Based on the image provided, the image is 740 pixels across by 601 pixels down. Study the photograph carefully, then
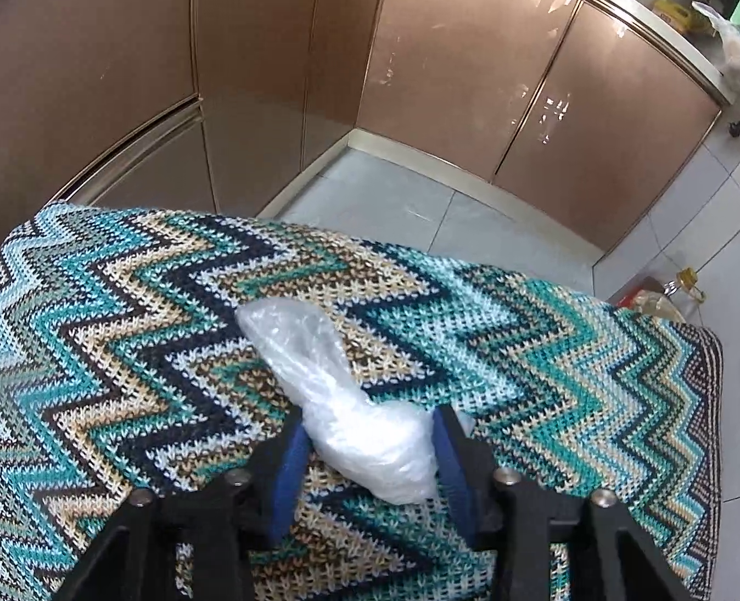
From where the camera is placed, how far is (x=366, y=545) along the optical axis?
0.335 feet

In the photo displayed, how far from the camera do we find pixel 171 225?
163 millimetres

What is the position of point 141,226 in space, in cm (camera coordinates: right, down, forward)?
(-13.2, -4.5, 15.9)

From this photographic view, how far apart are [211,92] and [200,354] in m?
0.422

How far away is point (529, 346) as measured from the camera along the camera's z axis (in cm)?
15.8

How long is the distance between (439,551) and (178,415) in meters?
0.119

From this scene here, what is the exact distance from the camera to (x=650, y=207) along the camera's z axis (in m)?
0.691

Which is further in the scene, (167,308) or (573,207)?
(573,207)

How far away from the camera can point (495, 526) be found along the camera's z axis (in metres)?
0.060

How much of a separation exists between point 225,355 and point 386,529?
0.096 meters

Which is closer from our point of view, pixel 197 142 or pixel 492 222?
pixel 197 142

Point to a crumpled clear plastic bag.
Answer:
(348, 410)

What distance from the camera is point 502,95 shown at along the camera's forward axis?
2.275ft

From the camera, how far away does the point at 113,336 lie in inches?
4.87

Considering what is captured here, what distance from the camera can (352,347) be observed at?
0.143 meters

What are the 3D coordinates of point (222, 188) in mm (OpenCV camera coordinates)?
(-251, -194, 514)

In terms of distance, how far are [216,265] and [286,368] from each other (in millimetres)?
66

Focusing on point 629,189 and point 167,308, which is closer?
point 167,308
